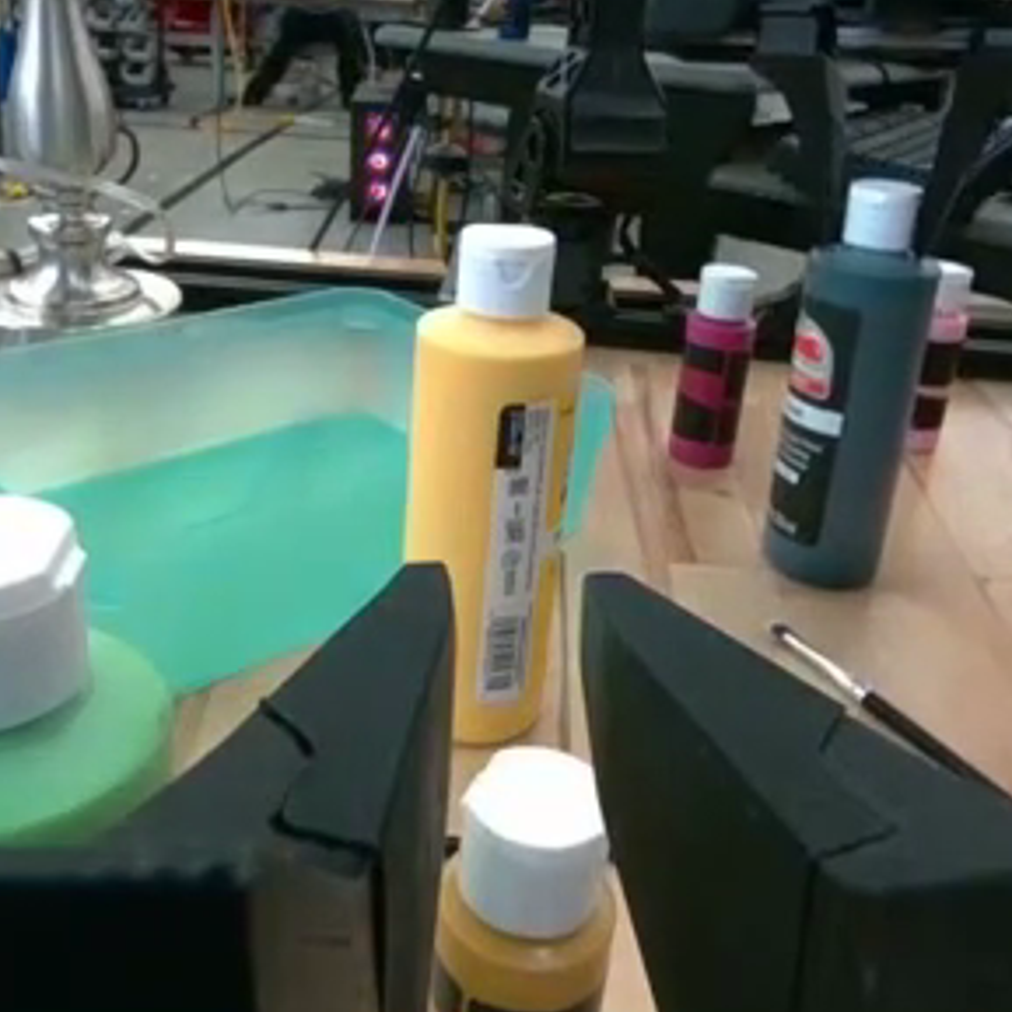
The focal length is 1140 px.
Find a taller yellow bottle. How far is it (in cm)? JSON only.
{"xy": [495, 348], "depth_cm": 31.8}
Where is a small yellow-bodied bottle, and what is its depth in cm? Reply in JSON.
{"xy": [527, 901], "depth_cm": 19.1}
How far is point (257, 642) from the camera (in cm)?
41.5
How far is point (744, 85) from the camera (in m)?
0.998
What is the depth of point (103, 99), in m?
0.648
